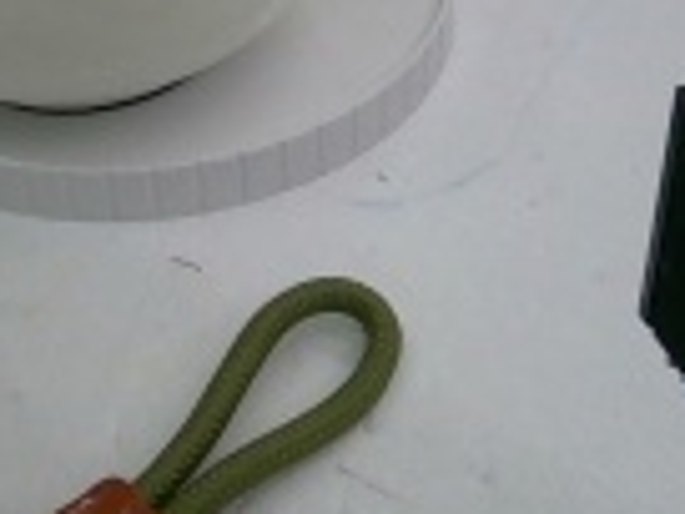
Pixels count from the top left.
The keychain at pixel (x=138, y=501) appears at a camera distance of 7 inches.
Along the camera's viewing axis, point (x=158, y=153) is 10 inches out.
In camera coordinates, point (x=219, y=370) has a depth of 8 inches.
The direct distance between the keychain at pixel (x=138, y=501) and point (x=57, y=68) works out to 4 inches.
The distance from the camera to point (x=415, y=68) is 11 inches.
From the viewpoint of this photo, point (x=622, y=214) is 10 inches away.
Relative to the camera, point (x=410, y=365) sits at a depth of 9 inches.
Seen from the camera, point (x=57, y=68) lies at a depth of 9 inches.
